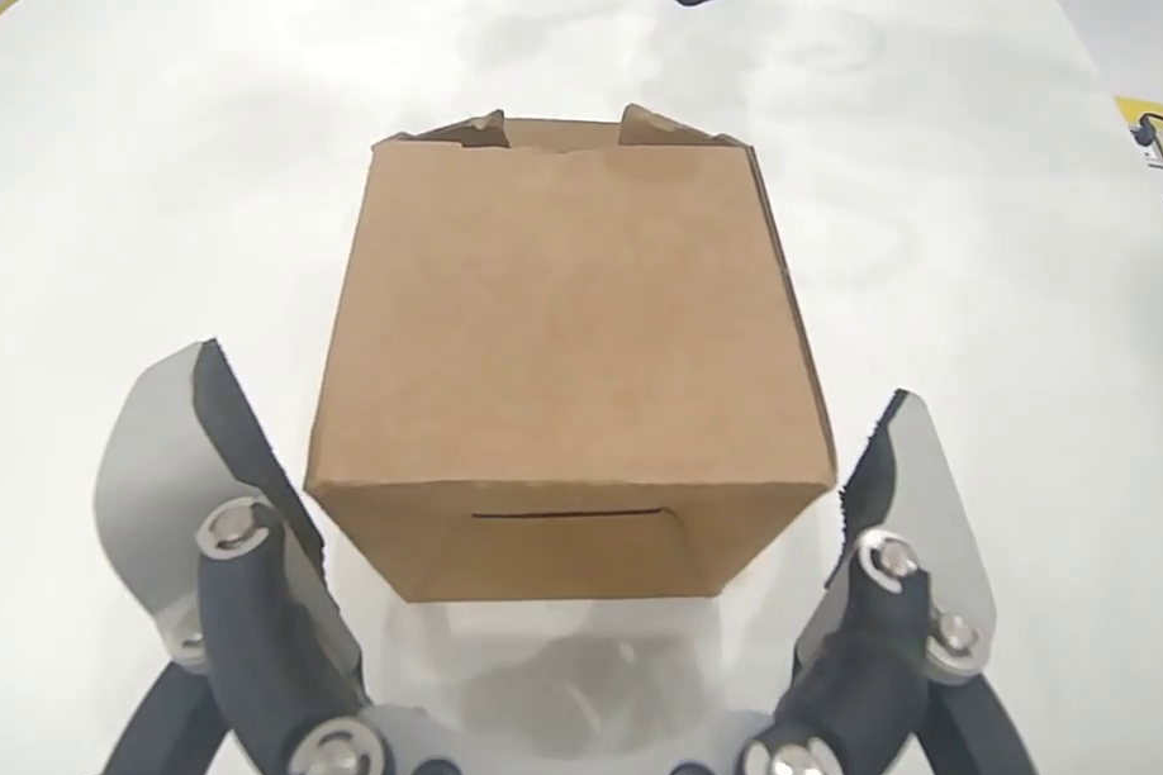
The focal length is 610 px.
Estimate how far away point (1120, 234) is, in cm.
24.2
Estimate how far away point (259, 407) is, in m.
0.186
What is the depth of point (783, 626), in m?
0.155
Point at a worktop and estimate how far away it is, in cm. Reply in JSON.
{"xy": [107, 191], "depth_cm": 23.6}
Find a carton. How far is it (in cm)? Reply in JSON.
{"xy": [554, 321], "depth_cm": 9.8}
